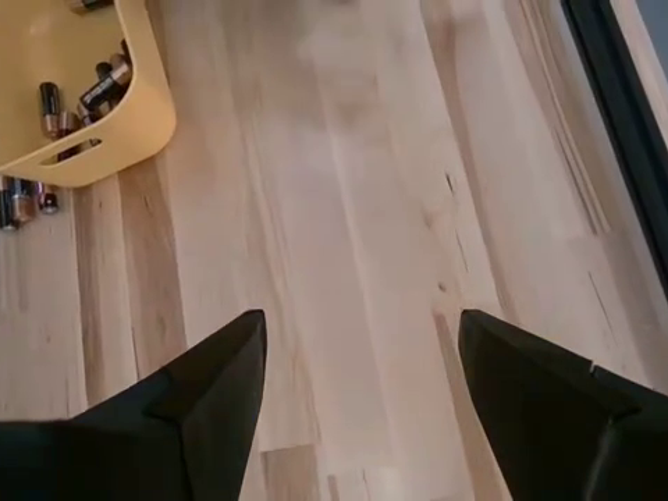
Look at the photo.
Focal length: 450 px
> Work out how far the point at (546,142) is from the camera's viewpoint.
30.9 cm
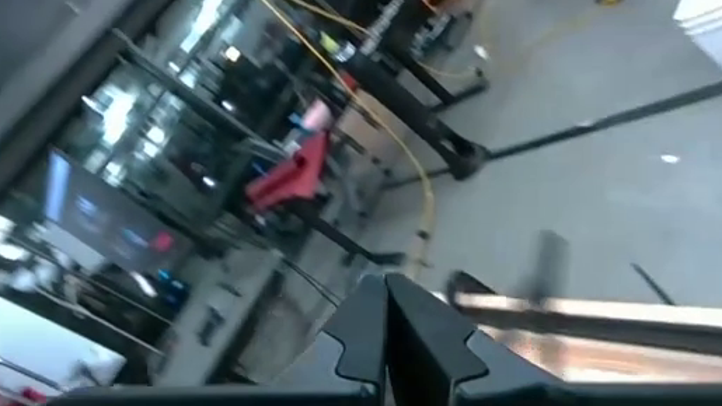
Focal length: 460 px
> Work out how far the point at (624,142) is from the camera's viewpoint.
183.6 cm
